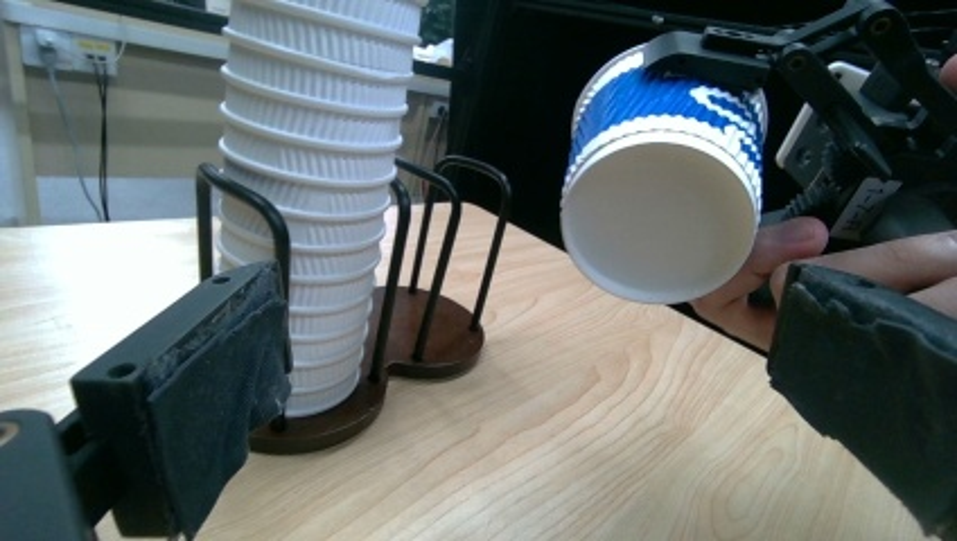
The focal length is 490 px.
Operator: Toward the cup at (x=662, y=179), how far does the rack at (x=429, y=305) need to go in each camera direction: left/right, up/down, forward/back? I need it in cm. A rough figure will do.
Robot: right: 8; up: 5; back: 17
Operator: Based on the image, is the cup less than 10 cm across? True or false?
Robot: true
